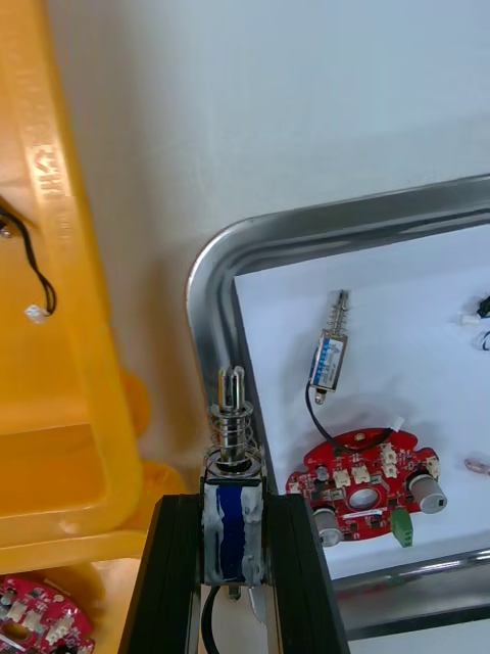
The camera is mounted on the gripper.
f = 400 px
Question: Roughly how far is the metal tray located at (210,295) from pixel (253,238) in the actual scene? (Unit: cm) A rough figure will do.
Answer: Around 3 cm.

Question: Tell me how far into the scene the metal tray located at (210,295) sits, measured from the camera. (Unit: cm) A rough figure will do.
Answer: Maybe 19 cm.

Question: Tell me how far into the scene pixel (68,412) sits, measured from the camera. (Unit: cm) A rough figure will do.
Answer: The depth is 23 cm.

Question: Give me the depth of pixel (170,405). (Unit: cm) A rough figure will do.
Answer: Depth: 23 cm.

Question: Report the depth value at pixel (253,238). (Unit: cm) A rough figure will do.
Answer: It's 18 cm away.

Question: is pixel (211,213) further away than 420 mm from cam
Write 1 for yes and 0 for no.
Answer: 0

